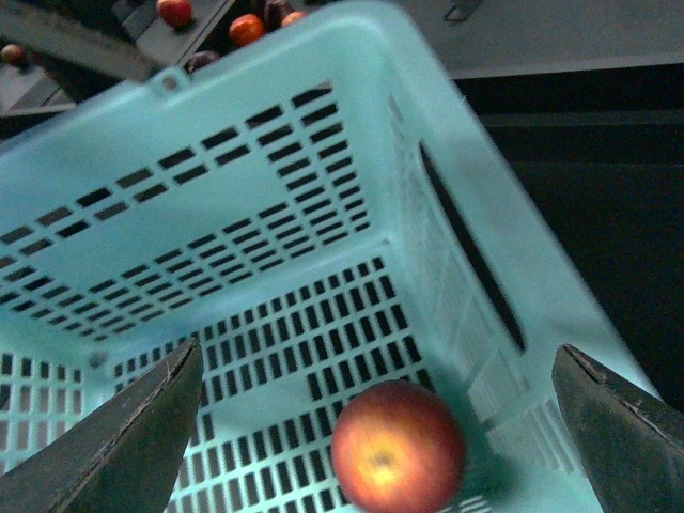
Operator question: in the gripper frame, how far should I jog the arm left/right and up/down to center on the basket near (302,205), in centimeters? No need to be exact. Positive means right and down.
[-4, 5]
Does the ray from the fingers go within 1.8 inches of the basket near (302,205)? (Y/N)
N
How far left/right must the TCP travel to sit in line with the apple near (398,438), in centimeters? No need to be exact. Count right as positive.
2
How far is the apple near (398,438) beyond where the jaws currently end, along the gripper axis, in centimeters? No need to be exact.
7
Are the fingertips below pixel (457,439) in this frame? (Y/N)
N
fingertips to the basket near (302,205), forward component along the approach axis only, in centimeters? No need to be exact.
22
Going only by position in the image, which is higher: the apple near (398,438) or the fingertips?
the fingertips
